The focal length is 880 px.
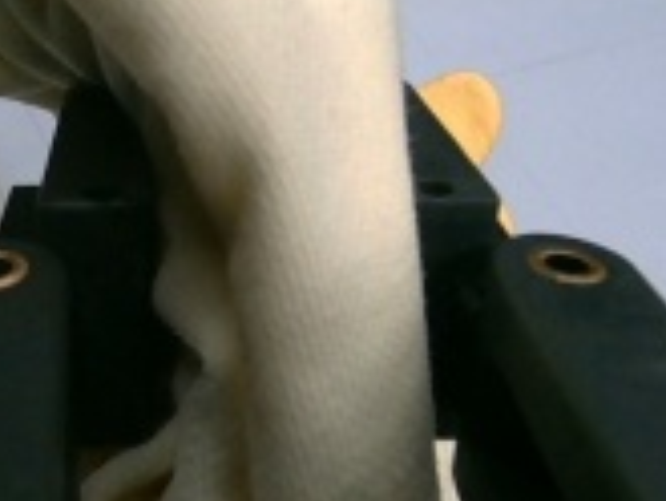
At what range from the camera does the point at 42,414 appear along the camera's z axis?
6.1cm

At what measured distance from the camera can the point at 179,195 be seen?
0.09m

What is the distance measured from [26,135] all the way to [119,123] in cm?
27.1

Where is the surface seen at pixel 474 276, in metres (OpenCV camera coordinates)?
(0.013, 0.002, 0.090)

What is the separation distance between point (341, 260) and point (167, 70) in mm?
24

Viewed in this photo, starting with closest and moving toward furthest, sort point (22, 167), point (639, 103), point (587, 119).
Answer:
point (22, 167) → point (587, 119) → point (639, 103)

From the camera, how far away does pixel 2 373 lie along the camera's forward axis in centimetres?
6.4

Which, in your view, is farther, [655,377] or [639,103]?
[639,103]

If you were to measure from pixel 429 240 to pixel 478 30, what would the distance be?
476 mm

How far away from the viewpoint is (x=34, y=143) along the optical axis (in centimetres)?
34.7

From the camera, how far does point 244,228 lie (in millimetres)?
81

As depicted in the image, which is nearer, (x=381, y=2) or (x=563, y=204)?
(x=381, y=2)

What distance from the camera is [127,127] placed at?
9.7cm

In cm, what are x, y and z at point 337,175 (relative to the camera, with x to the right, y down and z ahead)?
(0.0, -0.7, 8.2)

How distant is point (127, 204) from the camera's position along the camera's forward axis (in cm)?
8.4

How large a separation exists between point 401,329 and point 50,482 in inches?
1.41

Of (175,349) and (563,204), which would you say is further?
(563,204)

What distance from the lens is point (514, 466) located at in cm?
8.1

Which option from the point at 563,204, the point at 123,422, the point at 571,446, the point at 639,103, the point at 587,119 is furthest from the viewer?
the point at 639,103

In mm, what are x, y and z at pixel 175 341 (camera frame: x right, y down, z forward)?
(-16, 9, 90)

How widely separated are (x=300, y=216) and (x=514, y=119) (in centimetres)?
44.2

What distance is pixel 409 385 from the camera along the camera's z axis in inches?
3.19
